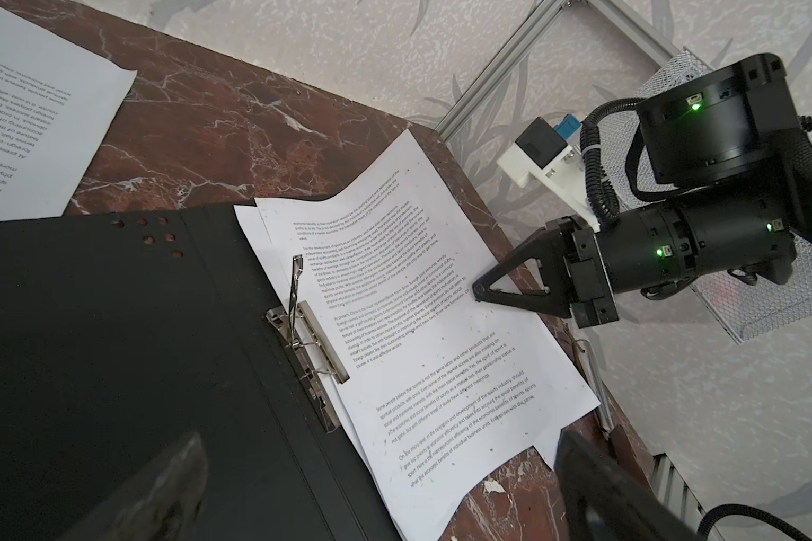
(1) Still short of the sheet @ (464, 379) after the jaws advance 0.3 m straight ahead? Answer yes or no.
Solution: No
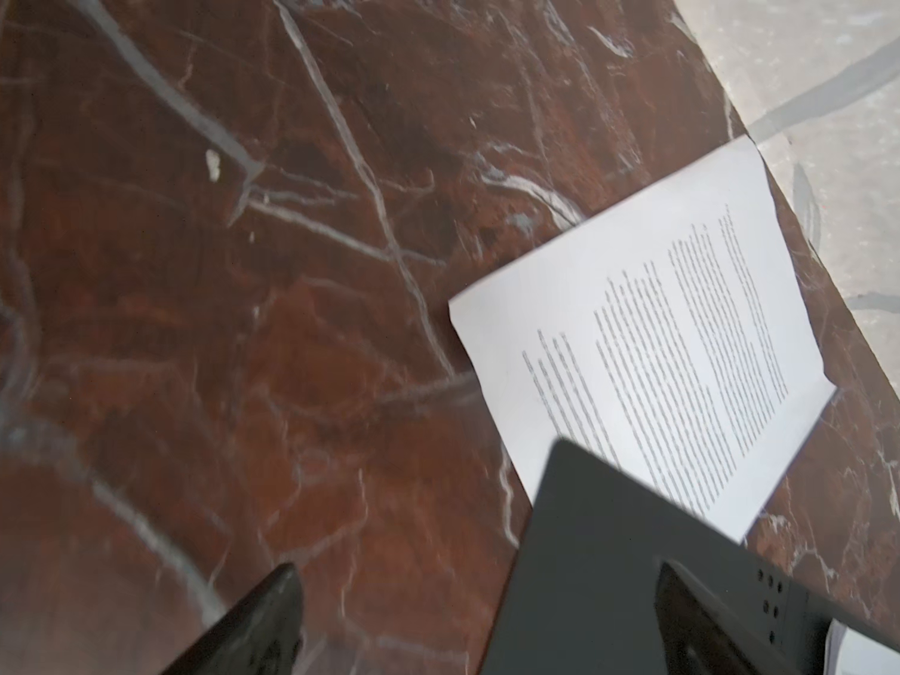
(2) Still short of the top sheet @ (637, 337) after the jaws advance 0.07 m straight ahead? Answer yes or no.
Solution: Yes
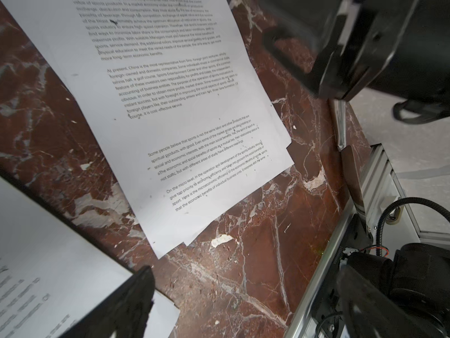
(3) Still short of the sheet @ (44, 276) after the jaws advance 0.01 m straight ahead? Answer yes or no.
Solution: Yes
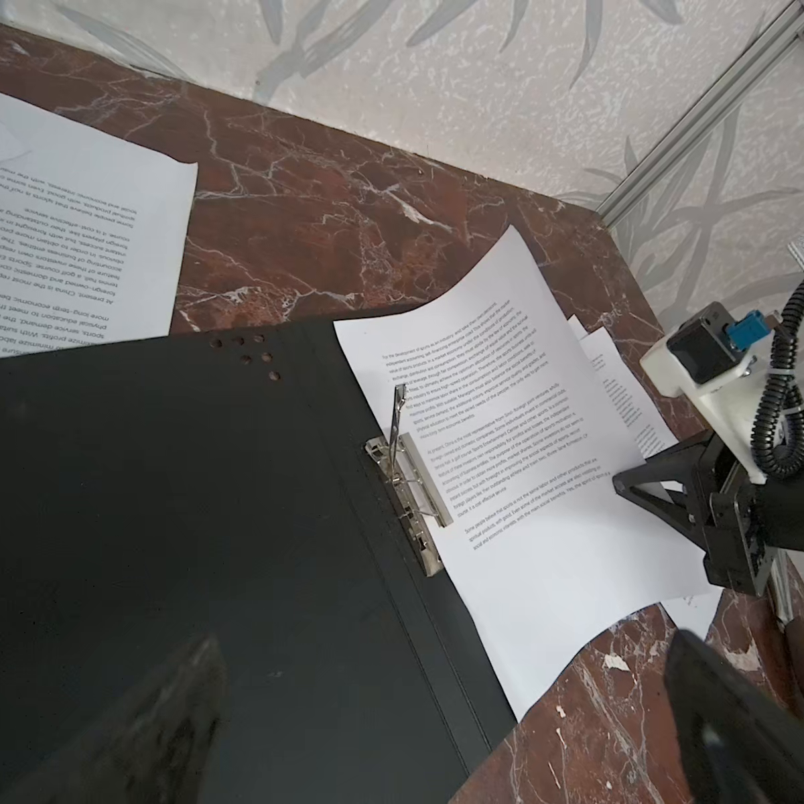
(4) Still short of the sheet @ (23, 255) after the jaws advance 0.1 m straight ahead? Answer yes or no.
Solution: Yes
